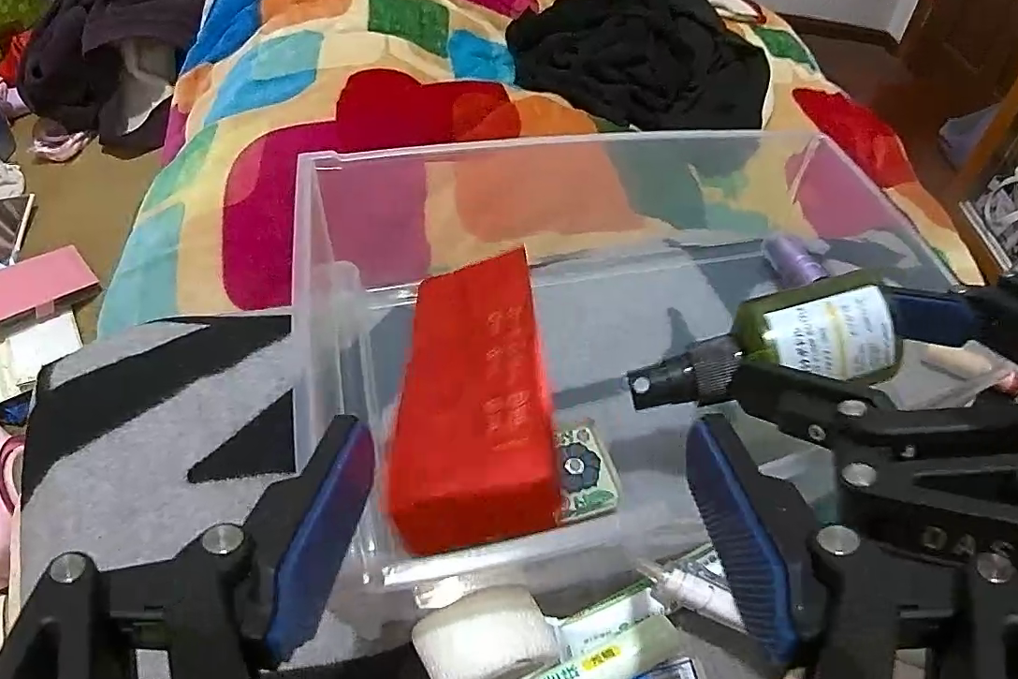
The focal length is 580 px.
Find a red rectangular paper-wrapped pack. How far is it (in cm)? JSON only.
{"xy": [472, 465], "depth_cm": 17.3}
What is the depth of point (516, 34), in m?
0.662
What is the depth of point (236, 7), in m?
0.572
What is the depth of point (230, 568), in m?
0.065
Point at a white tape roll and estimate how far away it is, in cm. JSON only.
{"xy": [492, 639], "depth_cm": 13.3}
